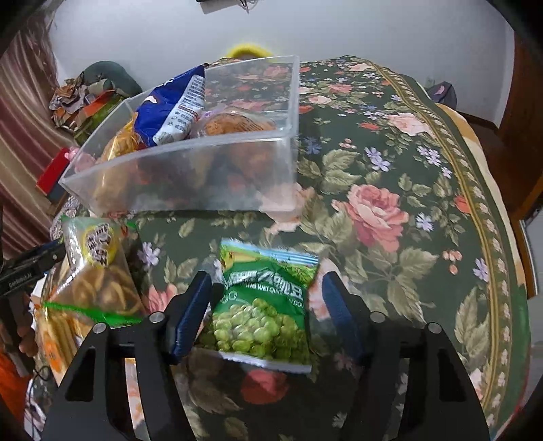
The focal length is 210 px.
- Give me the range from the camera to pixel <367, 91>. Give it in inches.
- 10.2 in
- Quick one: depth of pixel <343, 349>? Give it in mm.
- 97 mm
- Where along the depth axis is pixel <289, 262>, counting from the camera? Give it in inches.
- 4.5 in
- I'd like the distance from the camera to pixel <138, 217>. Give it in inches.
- 7.2 in
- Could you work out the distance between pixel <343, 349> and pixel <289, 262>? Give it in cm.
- 6.0 cm
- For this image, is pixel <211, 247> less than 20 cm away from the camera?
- yes
